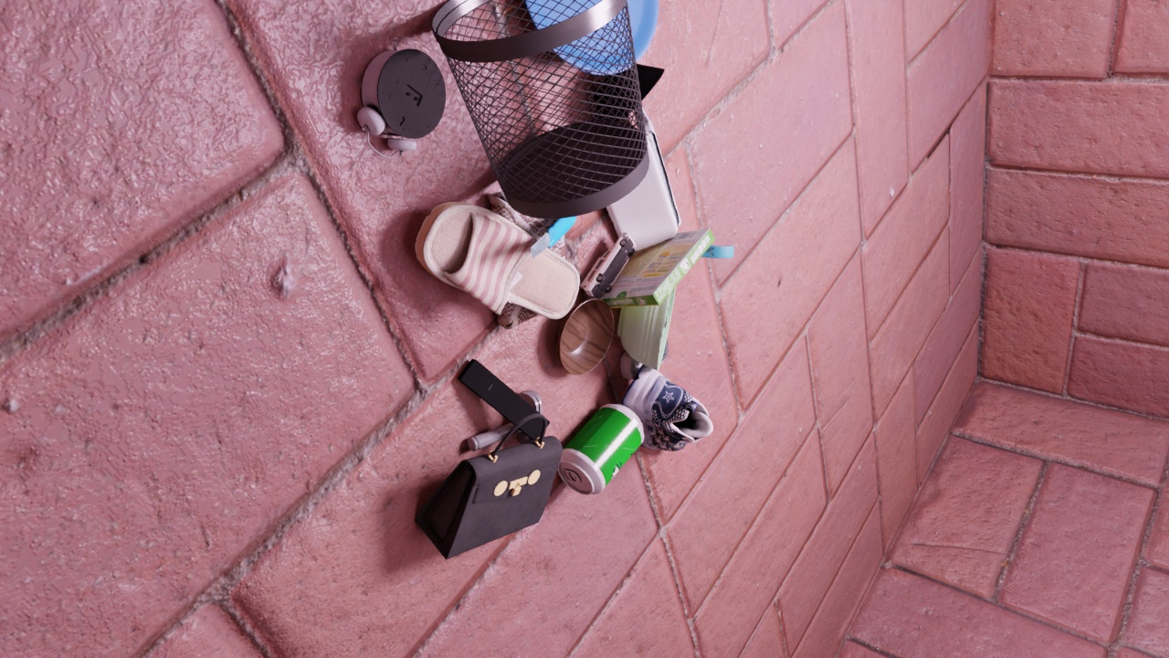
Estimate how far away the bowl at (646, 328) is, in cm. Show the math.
Opposite edges: (672, 289), (659, 368)
Physical size ≈ 12.7 cm
Size in pixels = √((672 - 659)² + (368 - 289)²) = 80 px
Focal length ≈ 840 px
Distance from the camera = focal length × physical size / size in pixels = 840 × 12.7 / 80 = 133.3 cm
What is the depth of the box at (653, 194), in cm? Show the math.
Opposite edges: (646, 123), (677, 232)
Physical size ≈ 17.3 cm
Size in pixels = √((677 - 646)² + (232 - 123)²) = 113 px
Distance from the camera = focal length × physical size / size in pixels = 840 × 17.3 / 113 = 128.6 cm
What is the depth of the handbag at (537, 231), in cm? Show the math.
Opposite edges: (498, 193), (510, 328)
Physical size ≈ 18.4 cm
Size in pixels = √((510 - 498)² + (328 - 193)²) = 136 px
Distance from the camera = focal length × physical size / size in pixels = 840 × 18.4 / 136 = 113.6 cm
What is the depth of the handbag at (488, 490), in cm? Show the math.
Opposite edges: (416, 523), (558, 465)
Physical size ≈ 20.2 cm
Size in pixels = √((558 - 416)² + (523 - 465)²) = 153 px
Distance from the camera = focal length × physical size / size in pixels = 840 × 20.2 / 153 = 110.9 cm
